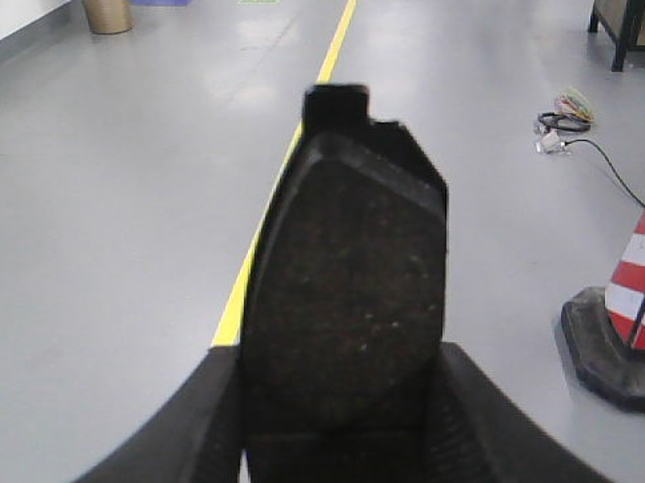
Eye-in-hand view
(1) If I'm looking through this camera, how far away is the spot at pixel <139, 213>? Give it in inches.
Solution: 83.9 inches, roughly.
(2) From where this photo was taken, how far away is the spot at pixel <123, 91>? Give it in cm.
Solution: Roughly 303.0 centimetres from the viewpoint.
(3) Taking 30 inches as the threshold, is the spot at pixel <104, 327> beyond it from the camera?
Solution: yes
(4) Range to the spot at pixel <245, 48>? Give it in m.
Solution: 3.506 metres or so.
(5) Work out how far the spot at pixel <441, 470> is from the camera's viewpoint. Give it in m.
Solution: Depth: 0.107 metres.
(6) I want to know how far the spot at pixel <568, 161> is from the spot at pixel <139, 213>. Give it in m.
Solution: I get 1.509 metres.
